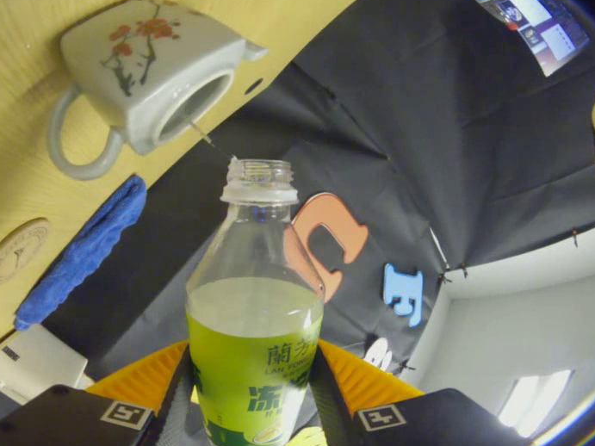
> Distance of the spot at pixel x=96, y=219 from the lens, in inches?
around 11.9 in
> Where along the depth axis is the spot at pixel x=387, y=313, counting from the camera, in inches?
around 43.4 in
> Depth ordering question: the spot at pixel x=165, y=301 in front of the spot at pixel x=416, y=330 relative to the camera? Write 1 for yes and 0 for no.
1
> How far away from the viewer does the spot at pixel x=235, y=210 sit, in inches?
around 4.5 in
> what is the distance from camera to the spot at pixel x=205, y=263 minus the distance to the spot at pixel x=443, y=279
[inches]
around -54.2 in
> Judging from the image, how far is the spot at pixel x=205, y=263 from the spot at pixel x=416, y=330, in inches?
around 57.4 in
